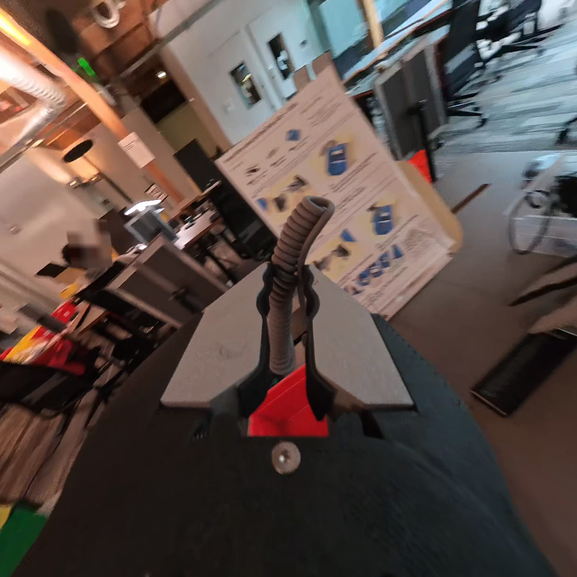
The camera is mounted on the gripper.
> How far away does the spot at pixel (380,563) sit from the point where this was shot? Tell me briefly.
0.04 metres.
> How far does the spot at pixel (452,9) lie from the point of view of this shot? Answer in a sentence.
It's 1.80 metres away.
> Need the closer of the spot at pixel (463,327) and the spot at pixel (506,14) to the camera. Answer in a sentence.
It's the spot at pixel (463,327).
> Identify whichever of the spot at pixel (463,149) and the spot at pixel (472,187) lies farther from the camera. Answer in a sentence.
It would be the spot at pixel (463,149).
